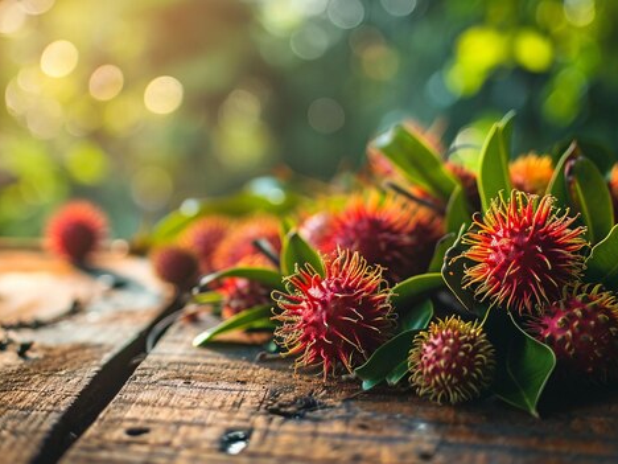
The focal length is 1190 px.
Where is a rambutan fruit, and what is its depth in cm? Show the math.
Pixel: (522, 253)
Endpoints: (464, 284), (584, 228)
Span in pixels = sqrt((584 - 464)^2 + (284 - 228)^2) = 132 px
True span: about 5.9 cm
Distance = focal length * true span / span in pixels = 1190 * 5.9 / 132 = 53.2 cm
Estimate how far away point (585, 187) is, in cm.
57.2
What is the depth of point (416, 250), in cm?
62.0
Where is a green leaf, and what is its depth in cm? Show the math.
Pixel: (518, 362)
Endpoints: (499, 309), (536, 417)
Span in pixels = sqrt((536 - 499)^2 + (417 - 309)^2) = 114 px
True span: about 4.9 cm
Distance = focal length * true span / span in pixels = 1190 * 4.9 / 114 = 51.1 cm
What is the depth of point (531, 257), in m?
0.521
